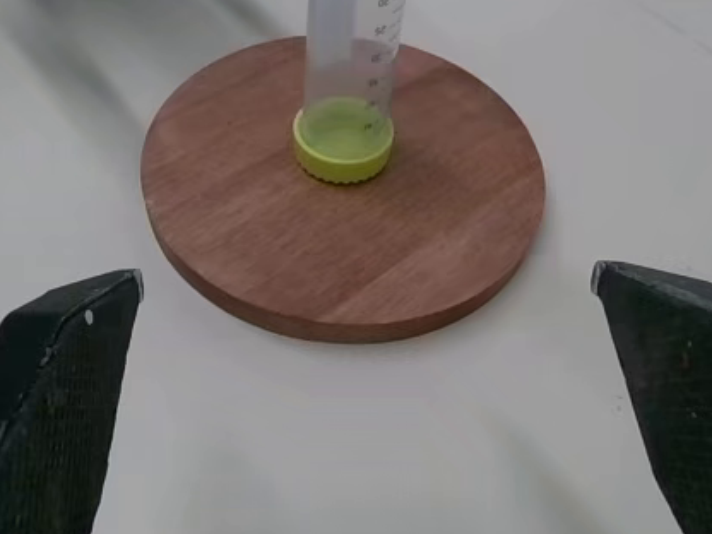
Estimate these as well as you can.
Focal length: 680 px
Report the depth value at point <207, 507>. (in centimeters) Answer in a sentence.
Point <207, 507> is at a depth of 16.6 cm.

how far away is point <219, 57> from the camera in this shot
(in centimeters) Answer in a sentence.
From where the picture was taken, point <219, 57> is about 27.6 cm away.

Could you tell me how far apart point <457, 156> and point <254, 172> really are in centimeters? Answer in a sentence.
The distance of point <457, 156> from point <254, 172> is about 7.1 cm.

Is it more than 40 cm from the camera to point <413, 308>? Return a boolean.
False

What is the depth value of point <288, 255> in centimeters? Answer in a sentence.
The camera sees point <288, 255> at a depth of 20.8 cm.

